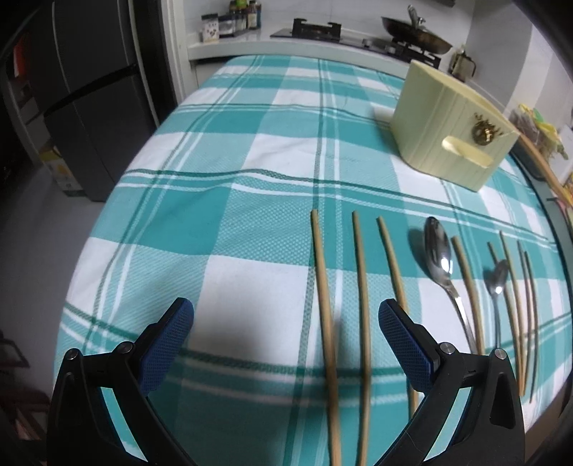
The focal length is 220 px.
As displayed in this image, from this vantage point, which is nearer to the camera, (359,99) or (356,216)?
(356,216)

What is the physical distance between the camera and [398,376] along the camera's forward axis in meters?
0.12

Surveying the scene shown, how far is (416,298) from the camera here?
6.21 inches

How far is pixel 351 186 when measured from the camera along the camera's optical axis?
217mm

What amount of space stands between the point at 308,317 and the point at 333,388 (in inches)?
2.17

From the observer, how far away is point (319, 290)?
15.9 cm

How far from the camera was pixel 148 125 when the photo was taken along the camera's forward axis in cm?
64.2

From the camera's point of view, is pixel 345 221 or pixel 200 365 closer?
pixel 200 365

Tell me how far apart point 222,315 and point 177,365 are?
5.2 cm

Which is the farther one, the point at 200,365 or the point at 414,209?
the point at 414,209

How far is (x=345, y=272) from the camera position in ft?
0.55

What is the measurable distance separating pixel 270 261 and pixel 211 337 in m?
0.07

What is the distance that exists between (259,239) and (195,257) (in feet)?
0.18

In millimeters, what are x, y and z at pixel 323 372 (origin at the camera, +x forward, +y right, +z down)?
(128, 26, 91)

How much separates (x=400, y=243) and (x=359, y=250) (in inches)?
1.81

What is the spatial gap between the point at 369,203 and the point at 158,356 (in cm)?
20.9

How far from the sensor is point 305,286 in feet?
0.53

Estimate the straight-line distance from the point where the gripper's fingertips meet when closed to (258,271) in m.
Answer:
0.04

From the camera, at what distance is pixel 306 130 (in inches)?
10.50

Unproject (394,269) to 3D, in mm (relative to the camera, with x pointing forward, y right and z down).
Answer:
(167, 92, 27)

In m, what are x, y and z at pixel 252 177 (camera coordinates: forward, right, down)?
(0.215, -0.032, -0.060)

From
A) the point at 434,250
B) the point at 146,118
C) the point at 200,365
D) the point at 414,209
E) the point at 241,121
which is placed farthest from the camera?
the point at 146,118

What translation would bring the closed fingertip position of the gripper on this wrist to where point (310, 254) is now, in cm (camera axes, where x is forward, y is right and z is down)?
(4.4, 2.1, -2.2)

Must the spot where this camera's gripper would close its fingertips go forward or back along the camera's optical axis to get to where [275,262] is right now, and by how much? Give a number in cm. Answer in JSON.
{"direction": "forward", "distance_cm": 4.0}

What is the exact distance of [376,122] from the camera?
11.82 inches

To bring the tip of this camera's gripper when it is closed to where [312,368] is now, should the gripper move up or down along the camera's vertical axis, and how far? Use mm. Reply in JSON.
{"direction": "down", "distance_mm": 53}

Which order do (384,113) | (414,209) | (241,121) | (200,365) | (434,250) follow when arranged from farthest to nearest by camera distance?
(384,113) > (241,121) > (414,209) > (434,250) > (200,365)
